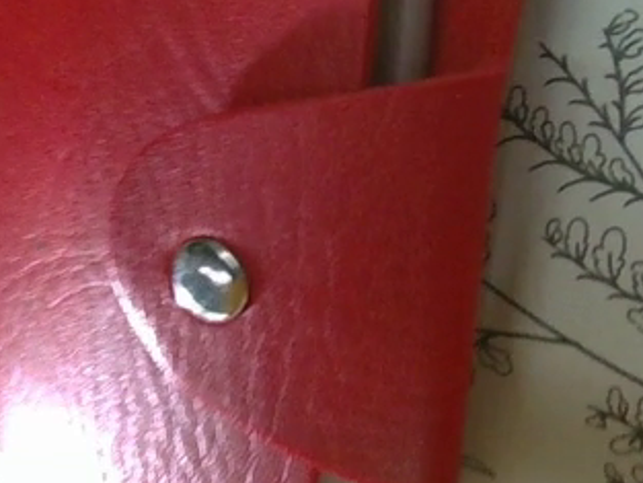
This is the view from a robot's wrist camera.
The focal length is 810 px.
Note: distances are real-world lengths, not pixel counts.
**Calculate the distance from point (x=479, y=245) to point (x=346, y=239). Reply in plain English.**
Somewhere around 13mm.

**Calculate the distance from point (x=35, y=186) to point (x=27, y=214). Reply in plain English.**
Somewhere around 5mm.

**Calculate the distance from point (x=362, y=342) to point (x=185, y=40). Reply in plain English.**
Somewhere around 36mm.

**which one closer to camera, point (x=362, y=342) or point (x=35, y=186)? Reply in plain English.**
The closer one is point (x=362, y=342).

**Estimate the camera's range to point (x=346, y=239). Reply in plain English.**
78mm or so.

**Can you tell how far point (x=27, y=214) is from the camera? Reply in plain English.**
Roughly 108mm from the viewpoint.

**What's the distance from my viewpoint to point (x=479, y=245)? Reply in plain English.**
Maybe 74mm.

